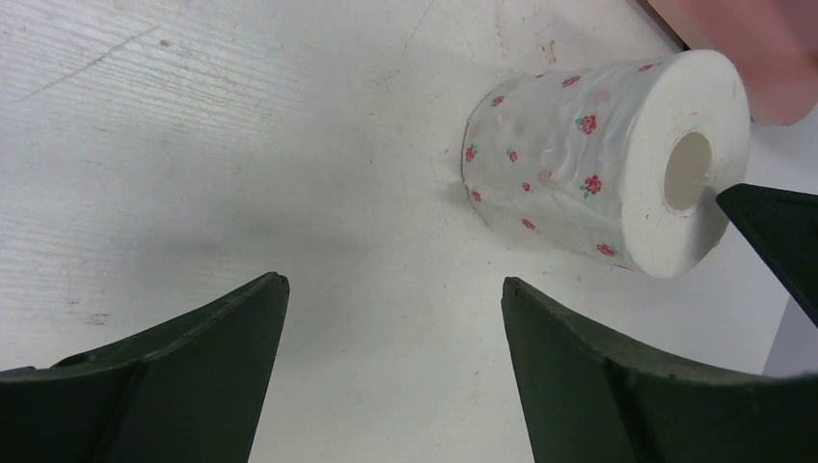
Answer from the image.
[INFO] width (the roll): 98 millimetres
[INFO] depth reading for the roll: 183 millimetres
